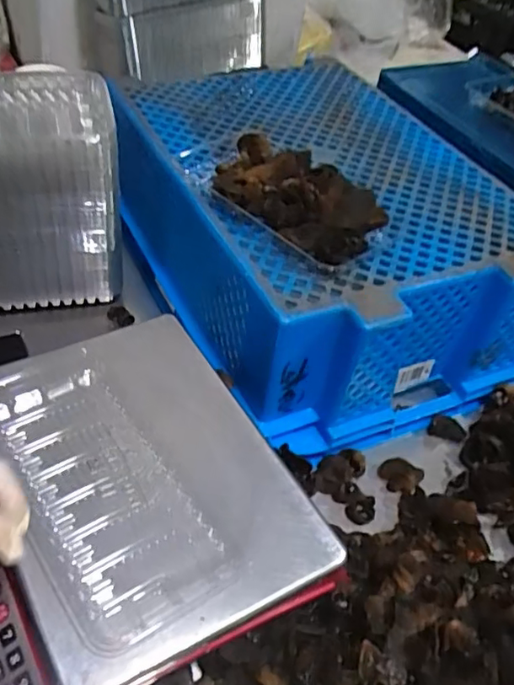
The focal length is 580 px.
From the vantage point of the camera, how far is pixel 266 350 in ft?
1.794

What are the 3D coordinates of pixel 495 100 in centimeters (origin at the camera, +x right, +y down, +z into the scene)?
(34.7, -35.1, 92.4)

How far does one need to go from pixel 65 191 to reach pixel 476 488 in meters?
0.525

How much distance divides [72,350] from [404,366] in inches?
14.06

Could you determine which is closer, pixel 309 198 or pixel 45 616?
pixel 45 616

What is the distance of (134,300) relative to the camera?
2.456 ft

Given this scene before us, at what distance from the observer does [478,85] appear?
0.981 metres

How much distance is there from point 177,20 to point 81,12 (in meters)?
0.138

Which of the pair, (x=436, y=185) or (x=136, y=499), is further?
(x=436, y=185)

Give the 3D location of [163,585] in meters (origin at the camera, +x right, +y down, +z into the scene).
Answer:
(-0.064, 0.169, 0.381)

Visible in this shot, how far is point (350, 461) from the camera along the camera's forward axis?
0.600 meters

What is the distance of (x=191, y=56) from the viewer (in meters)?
0.923

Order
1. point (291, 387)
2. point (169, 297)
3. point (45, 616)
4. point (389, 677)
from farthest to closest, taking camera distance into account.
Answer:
point (169, 297) > point (291, 387) > point (389, 677) > point (45, 616)

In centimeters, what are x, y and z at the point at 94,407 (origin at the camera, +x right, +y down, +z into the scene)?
(-14.0, 5.6, 48.2)

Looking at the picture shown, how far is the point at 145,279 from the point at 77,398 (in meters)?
0.290

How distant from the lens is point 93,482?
1.422 ft

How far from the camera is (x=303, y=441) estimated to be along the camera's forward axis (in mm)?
595

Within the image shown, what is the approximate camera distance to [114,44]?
83.5cm

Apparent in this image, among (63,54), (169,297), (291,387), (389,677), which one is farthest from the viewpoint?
(63,54)

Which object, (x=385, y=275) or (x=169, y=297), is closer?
(x=385, y=275)

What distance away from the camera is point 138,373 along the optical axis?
51.8 centimetres

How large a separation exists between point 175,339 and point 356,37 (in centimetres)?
124.0

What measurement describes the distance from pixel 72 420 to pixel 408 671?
32.4cm
